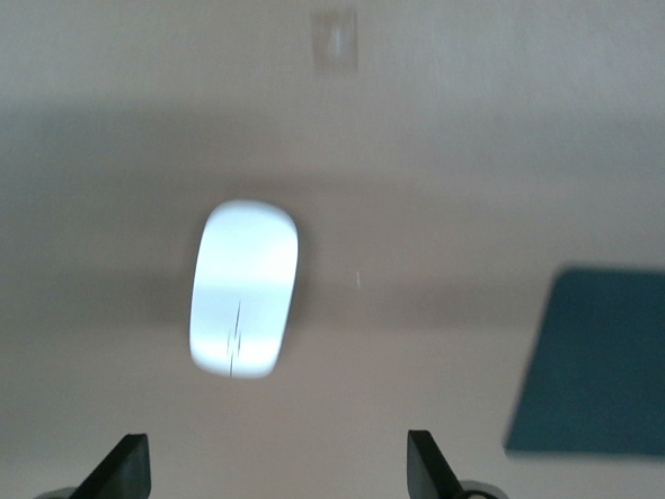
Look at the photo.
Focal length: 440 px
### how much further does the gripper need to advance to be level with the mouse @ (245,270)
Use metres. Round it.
0.10 m

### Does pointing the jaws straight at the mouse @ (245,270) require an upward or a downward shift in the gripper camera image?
up

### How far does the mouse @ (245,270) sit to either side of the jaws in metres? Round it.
0.03 m to the left

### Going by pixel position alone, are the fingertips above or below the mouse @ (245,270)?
below

